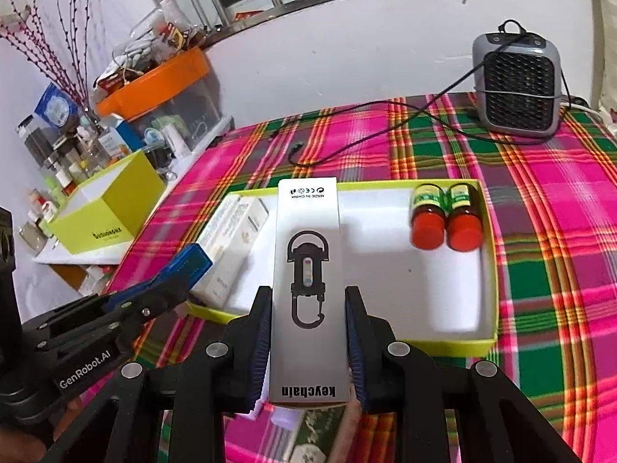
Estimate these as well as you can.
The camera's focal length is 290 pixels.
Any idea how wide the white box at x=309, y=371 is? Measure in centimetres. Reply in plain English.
The span of the white box at x=309, y=371 from edge to edge is 2.8 cm.
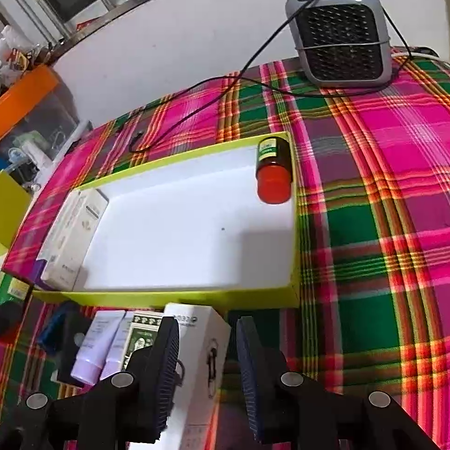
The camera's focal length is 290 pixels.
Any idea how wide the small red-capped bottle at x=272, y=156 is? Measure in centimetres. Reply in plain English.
The span of the small red-capped bottle at x=272, y=156 from edge to edge is 2.8 cm.
